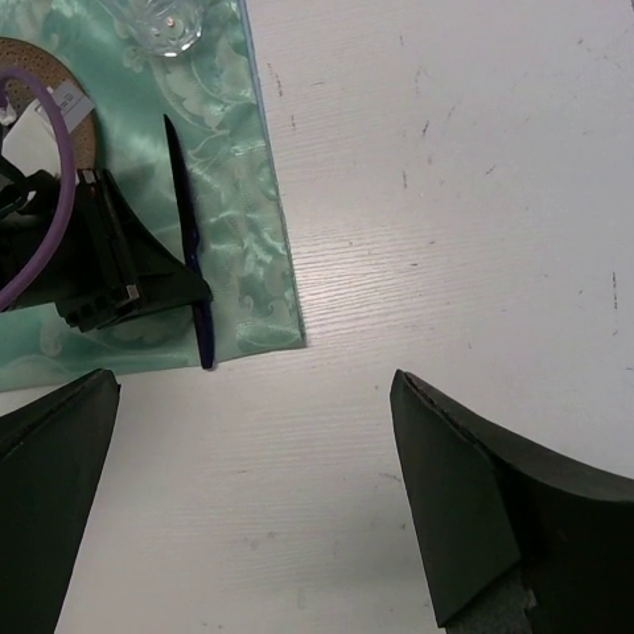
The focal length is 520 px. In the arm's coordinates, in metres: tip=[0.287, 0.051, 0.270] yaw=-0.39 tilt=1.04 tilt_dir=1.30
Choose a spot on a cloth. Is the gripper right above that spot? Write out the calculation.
Cloth: at (205, 89)
Going straight down, the gripper lands at: (334, 391)
Gap right in the image ≈ -0.107 m
Gap up in the image ≈ 0.255 m
Image right, in the arm's axes = (cos(yaw), sin(yaw)) = (cos(-0.39), sin(-0.39)) = (0.925, -0.380)
Image up, in the arm's axes = (-sin(yaw), cos(yaw)) = (0.380, 0.925)
Move = gap right × image right + gap up × image up = -0.107 × (0.925, -0.380) + 0.255 × (0.380, 0.925) = (-0.002, 0.277) m
New position = tip + move = (0.287, 0.051) + (-0.002, 0.277) = (0.285, 0.328) m
Distance to move = √((-0.002)² + 0.277²) = 0.277 m
Lined up (within 0.02 m)? 0.277 ≥ 0.02, so no
